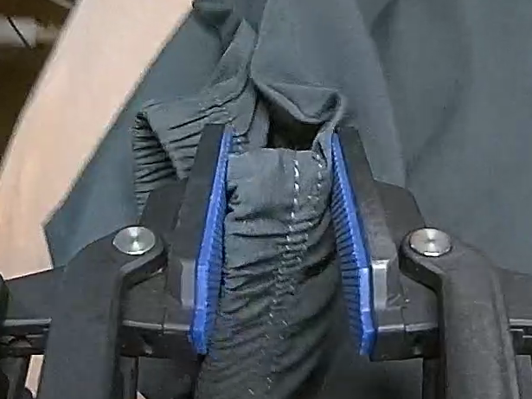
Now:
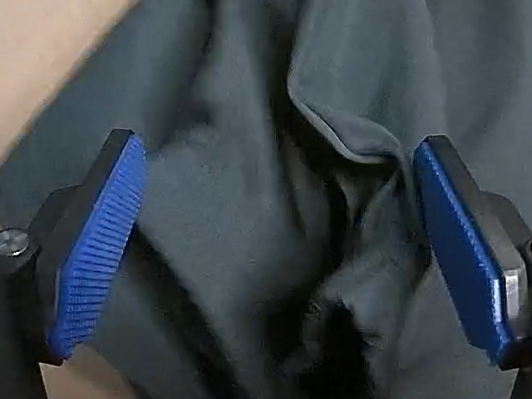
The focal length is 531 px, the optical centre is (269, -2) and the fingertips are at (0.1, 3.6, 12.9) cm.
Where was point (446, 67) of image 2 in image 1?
[405, 84]
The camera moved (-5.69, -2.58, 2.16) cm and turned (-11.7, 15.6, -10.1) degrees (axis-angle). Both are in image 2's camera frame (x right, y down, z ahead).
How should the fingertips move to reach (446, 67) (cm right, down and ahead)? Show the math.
Match in image 1: (405, 84)
Lens distortion: small
With the camera's turn undone = (405, 84) rotated by (11.7, -15.6, 10.1) degrees = (250, -17)
Parallax in x = 250 - 446 = -196 px
Pixels from centre = 250 - 269 = -19 px
Depth = (focal length * move right - pixels from centre * move ahead) / parallax = (531 * (-5.69) - (-19) * 2.16) / (-196) = (-3021.39 - (-41.04)) / (-196) = -2980.35 / (-196) = 15.2 cm
Right of the camera: about 5.3 cm
Down from the camera: about 2.1 cm
Offset = (right, down, depth) - fingertips = (5.3, 2.1, 15.2) - (0.1, 3.6, 12.9) = (5.2, -1.5, 2.3) cm
Between the fingers? no
